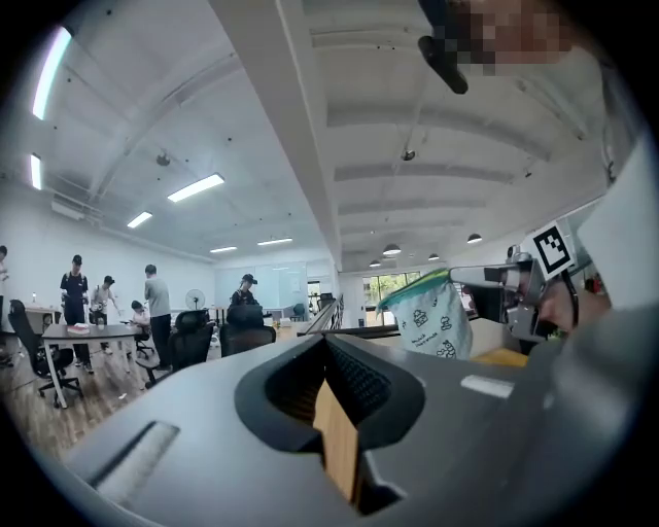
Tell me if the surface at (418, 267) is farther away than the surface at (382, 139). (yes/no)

Yes

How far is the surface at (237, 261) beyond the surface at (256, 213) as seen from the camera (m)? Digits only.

1.26

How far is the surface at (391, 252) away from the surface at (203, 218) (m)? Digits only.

5.99

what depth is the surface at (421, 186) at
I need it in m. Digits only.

3.65

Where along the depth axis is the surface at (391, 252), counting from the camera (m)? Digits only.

4.37

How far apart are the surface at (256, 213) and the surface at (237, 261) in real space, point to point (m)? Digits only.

2.44

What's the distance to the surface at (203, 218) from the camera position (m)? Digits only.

4.14

